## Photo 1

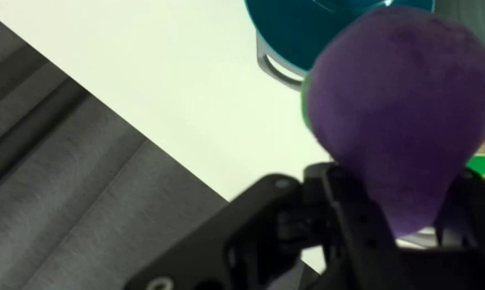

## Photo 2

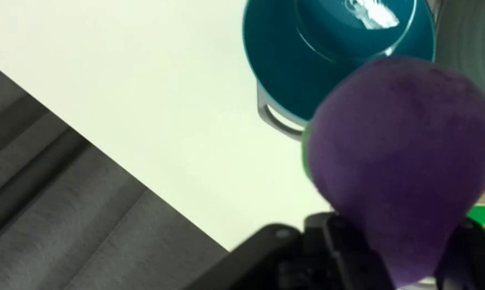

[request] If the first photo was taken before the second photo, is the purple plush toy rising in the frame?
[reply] no
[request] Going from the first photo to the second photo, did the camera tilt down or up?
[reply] up
